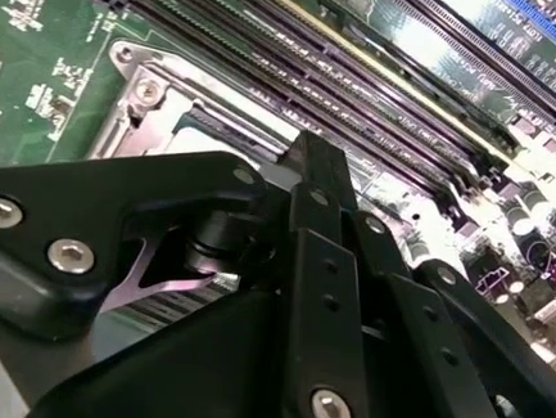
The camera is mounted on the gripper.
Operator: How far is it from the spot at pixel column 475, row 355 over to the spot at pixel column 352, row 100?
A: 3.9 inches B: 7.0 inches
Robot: A
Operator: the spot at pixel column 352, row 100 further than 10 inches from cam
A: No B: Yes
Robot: A
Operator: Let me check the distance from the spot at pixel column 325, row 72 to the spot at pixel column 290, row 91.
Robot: 0.5 inches
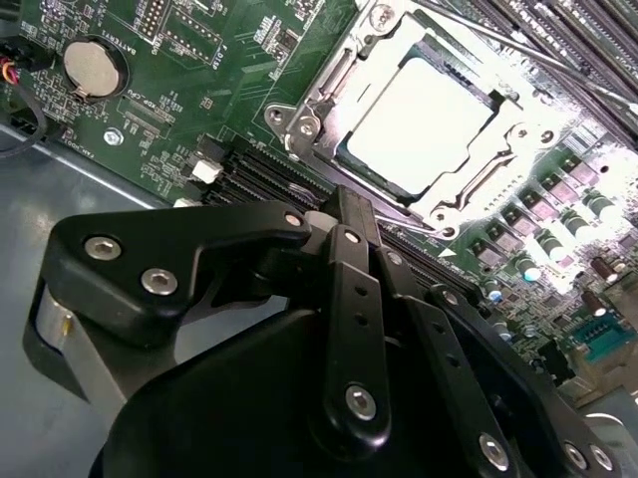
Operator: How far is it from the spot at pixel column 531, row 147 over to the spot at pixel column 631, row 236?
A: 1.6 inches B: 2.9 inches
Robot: B
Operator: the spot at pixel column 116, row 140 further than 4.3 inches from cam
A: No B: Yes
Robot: B
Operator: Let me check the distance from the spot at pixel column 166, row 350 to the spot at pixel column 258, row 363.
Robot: 0.7 inches
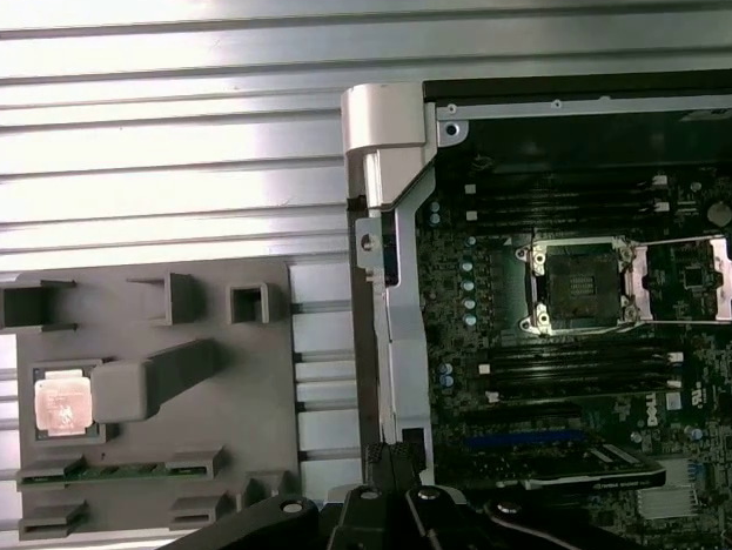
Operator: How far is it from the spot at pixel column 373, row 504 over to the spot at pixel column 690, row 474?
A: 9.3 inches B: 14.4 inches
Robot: B
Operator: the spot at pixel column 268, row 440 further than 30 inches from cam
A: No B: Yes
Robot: A
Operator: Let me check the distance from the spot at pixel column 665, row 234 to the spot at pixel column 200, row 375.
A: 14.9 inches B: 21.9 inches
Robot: A
